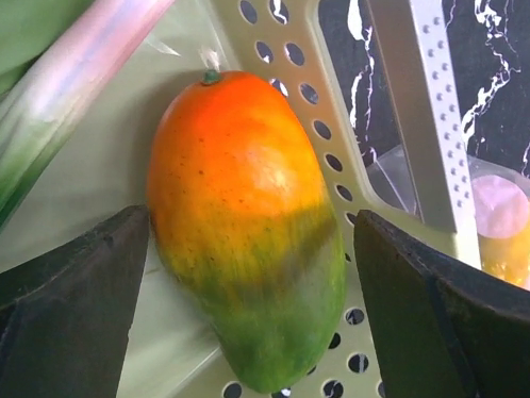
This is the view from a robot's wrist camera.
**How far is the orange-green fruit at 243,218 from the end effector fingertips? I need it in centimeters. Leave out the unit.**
1.6

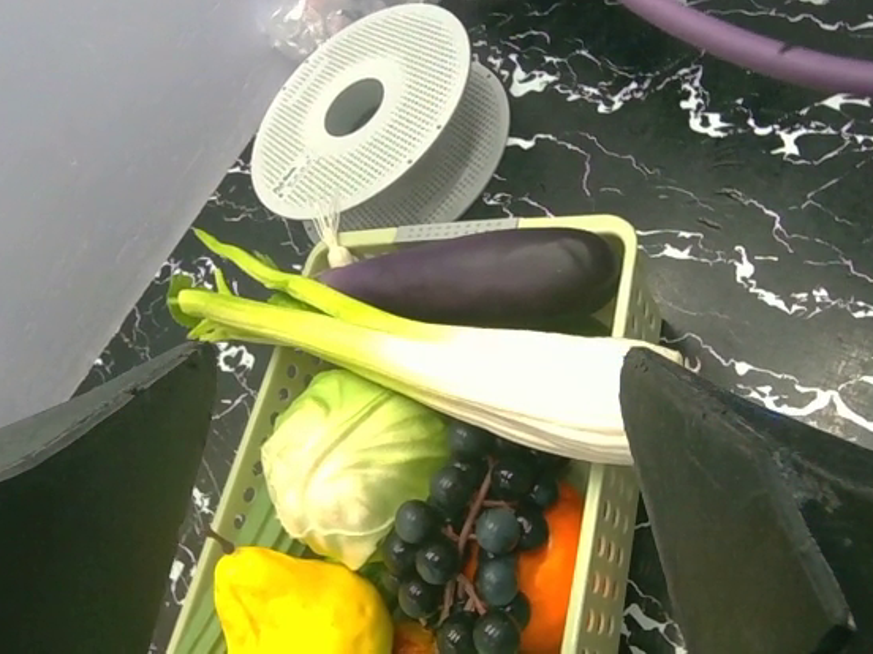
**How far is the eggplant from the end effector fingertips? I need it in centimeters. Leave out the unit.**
18.2

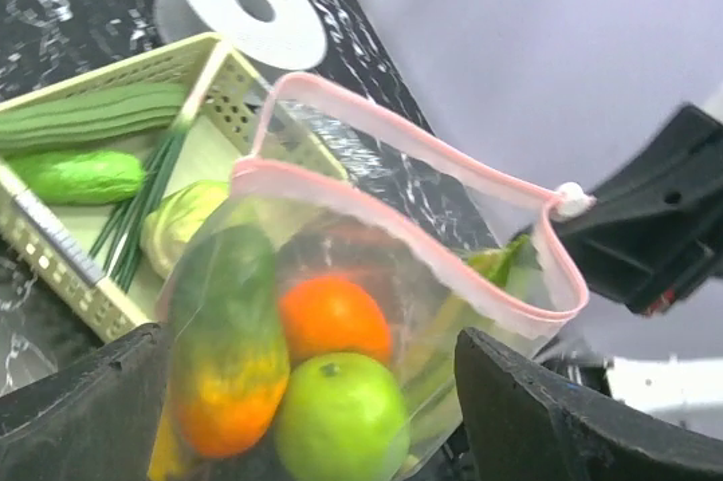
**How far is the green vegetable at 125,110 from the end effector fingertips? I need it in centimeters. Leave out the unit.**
40.8

